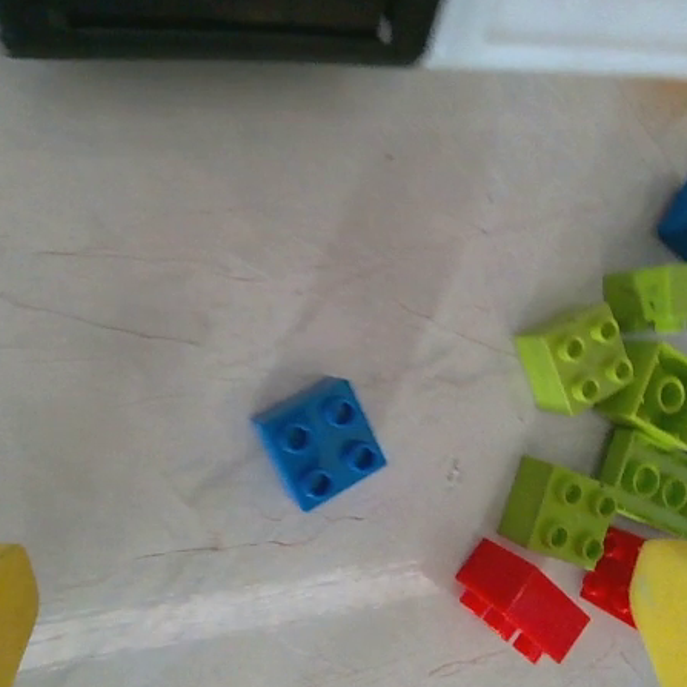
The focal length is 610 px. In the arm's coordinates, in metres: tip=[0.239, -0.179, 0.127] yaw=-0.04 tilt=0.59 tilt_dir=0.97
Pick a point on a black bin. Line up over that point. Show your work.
Black bin: pixel (199, 14)
Where the gripper would land: (218, 466)
Offset right in the picture: about -0.011 m
Offset up in the picture: about 0.126 m
Picture right, in the arm's axes = (cos(yaw), sin(yaw)) = (cos(-0.04), sin(-0.04)) = (0.999, -0.040)
Picture up, in the arm's axes = (-sin(yaw), cos(yaw)) = (0.040, 0.999)
Move = offset right * picture right + offset up * picture up = -0.011 * (0.999, -0.040) + 0.126 * (0.040, 0.999) = (-0.006, 0.126) m
New position = tip + move = (0.239, -0.179) + (-0.006, 0.126) = (0.233, -0.053) m
Distance to move = sqrt((-0.006)^2 + 0.126^2) = 0.126 m
Lined up before moving (within 0.02 m)? 0.126 >= 0.02, so no
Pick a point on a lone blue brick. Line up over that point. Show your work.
Lone blue brick: pixel (318, 441)
Where the gripper would land: (218, 466)
Offset right in the picture: about 0.028 m
Offset up in the picture: about 0.009 m
Picture right, in the arm's axes = (cos(yaw), sin(yaw)) = (cos(-0.04), sin(-0.04)) = (0.999, -0.040)
Picture up, in the arm's axes = (-sin(yaw), cos(yaw)) = (0.040, 0.999)
Move = offset right * picture right + offset up * picture up = 0.028 * (0.999, -0.040) + 0.009 * (0.040, 0.999) = (0.028, 0.008) m
New position = tip + move = (0.239, -0.179) + (0.028, 0.008) = (0.267, -0.171) m
Distance to move = sqrt(0.028^2 + 0.008^2) = 0.029 m
Lined up before moving (within 0.02 m)? 0.029 >= 0.02, so no
